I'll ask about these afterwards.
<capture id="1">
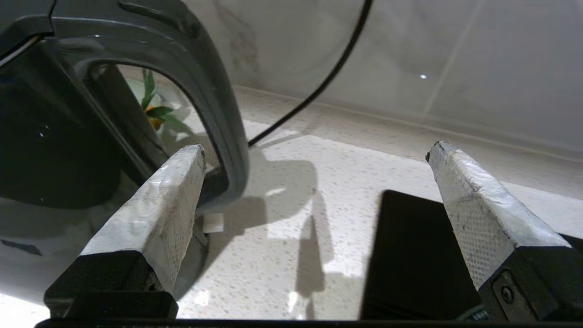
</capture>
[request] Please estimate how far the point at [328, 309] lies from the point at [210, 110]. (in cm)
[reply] 22.5 centimetres
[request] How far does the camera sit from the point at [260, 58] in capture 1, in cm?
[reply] 30.4 centimetres
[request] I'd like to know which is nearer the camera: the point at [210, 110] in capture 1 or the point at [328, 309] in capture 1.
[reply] the point at [210, 110] in capture 1
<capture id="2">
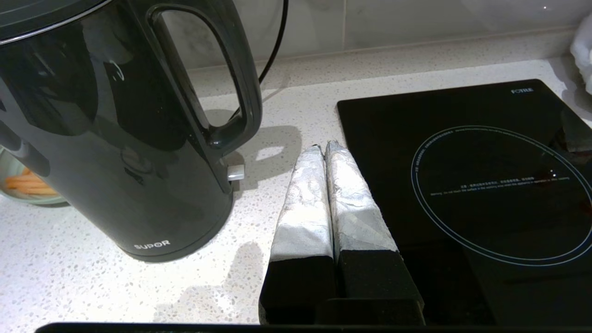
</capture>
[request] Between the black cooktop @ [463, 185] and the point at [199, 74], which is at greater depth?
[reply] the point at [199, 74]
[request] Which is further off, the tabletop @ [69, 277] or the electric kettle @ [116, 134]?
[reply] the tabletop
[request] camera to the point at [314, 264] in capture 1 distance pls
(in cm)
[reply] 30.6 centimetres
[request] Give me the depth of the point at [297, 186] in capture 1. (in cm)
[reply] 36.2 centimetres
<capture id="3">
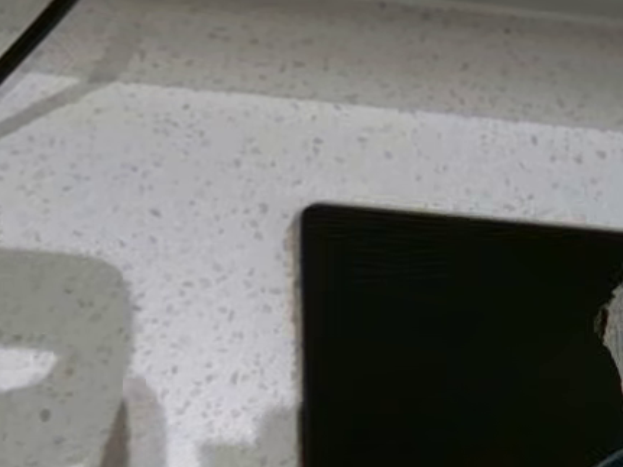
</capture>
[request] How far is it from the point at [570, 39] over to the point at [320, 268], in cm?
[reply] 13.2 centimetres
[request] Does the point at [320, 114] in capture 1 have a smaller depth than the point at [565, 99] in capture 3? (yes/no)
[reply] yes
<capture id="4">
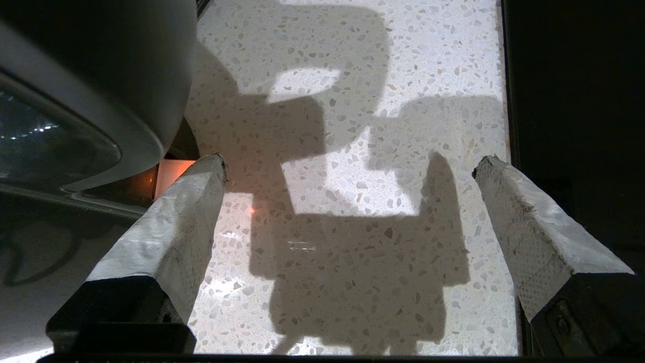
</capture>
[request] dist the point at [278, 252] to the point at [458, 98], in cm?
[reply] 12.7 centimetres
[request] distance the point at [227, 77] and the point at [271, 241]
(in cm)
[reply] 10.1 centimetres
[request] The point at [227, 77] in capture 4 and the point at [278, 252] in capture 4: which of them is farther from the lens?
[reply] the point at [227, 77] in capture 4
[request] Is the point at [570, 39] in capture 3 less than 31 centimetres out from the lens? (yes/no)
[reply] no
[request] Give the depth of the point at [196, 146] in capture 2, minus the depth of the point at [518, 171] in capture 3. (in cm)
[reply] -15.4 centimetres
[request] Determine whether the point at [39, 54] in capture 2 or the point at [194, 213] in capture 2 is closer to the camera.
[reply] the point at [39, 54] in capture 2
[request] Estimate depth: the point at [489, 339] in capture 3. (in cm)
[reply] 37.1 centimetres
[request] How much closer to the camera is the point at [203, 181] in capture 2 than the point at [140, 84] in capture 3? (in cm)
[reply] 10.8 centimetres
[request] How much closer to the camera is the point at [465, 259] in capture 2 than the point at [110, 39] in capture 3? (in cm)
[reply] 5.4 centimetres
